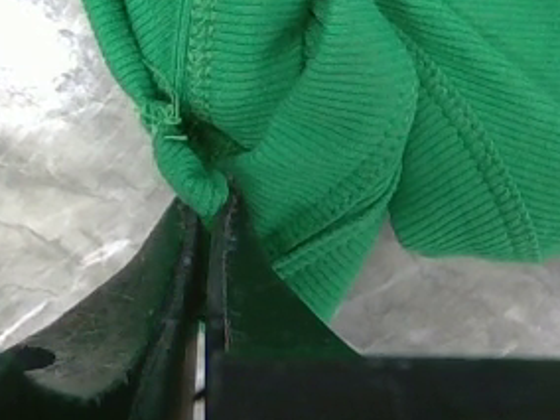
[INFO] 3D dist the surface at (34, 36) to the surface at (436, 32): 8cm
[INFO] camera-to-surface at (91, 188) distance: 17cm
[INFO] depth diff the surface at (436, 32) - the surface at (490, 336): -3cm
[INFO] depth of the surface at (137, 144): 16cm
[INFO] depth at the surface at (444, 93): 16cm
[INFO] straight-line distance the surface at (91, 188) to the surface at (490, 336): 10cm
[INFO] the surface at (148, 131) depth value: 16cm
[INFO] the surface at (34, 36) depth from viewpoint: 15cm
